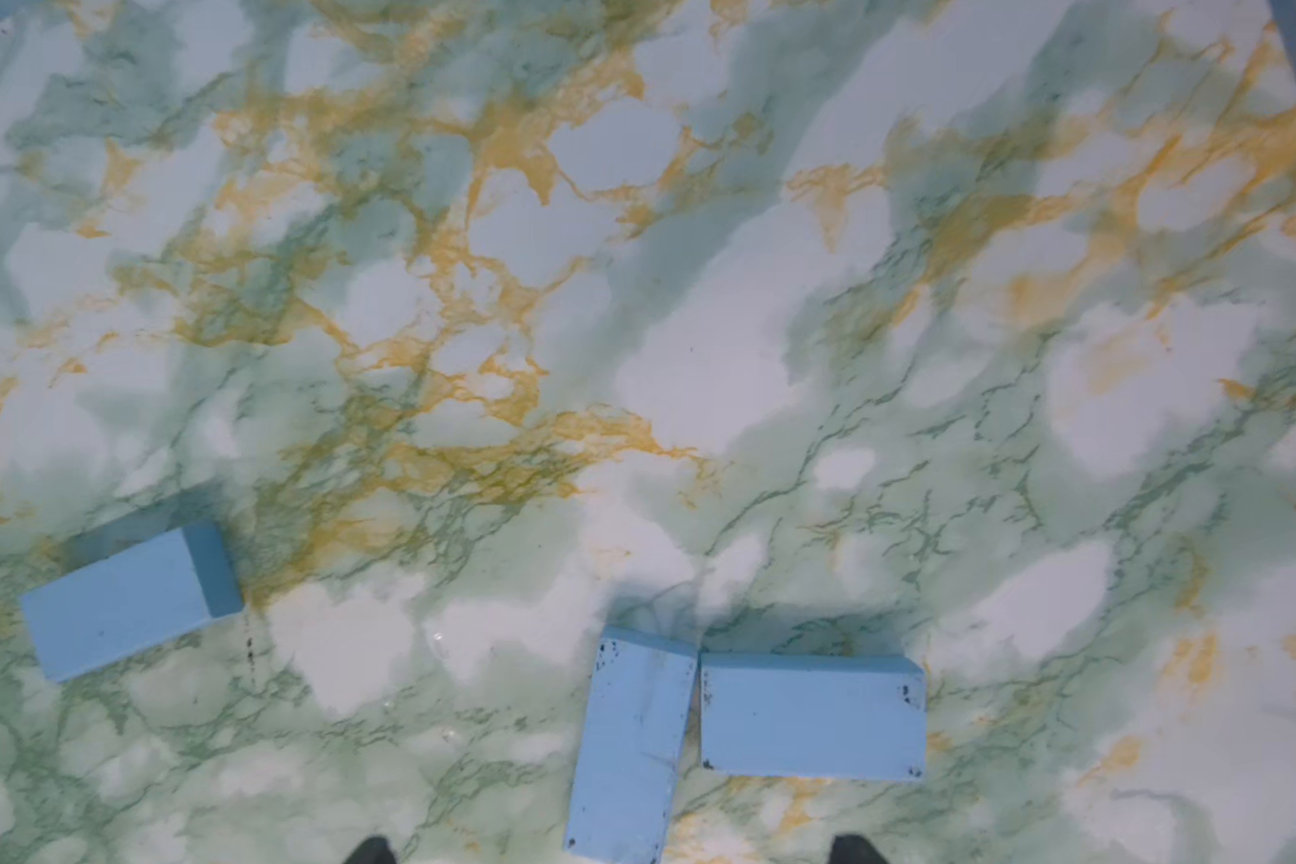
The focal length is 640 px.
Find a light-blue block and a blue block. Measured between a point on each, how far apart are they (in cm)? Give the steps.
Light-blue block: at (157, 590), depth ≈ 19.4 cm
Blue block: at (830, 717), depth ≈ 17.6 cm
Gap in the image plane ≈ 20.0 cm
Depth gap = 19.4 − 17.6 = 1.8 cm
Straight-line distance = √(gap in the image plane² + depth gap²) = √(20.0² + 1.8²) = 20.1 cm
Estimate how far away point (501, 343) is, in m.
0.198
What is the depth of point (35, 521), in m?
0.214
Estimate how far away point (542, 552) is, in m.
0.198
